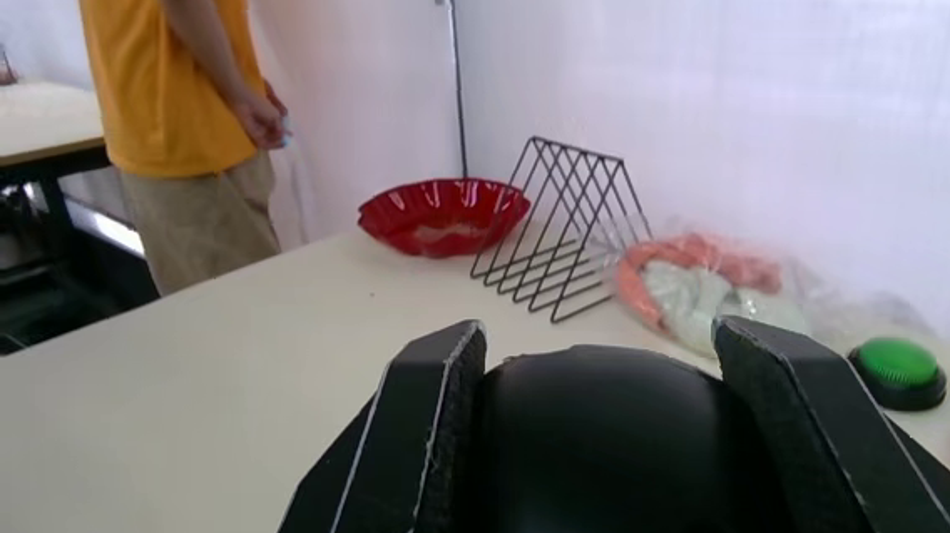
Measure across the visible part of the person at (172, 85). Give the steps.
Actual size: about 26.4 cm
Endpoints: (99, 103), (258, 64)
Size in pixels = sqrt((258 - 99)^2 + (103 - 64)^2) = 164 px
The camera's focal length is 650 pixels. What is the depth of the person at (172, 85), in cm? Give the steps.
Depth = focal length * actual size / size in pixels = 650 * 26.4 / 164 = 104.6 cm
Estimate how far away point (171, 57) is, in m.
1.03
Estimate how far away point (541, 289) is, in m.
0.77
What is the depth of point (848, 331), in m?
0.66
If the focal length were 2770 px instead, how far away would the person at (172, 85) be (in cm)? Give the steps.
Depth = focal length * actual size / size in pixels = 2770 * 26.4 / 164 = 445.9 cm
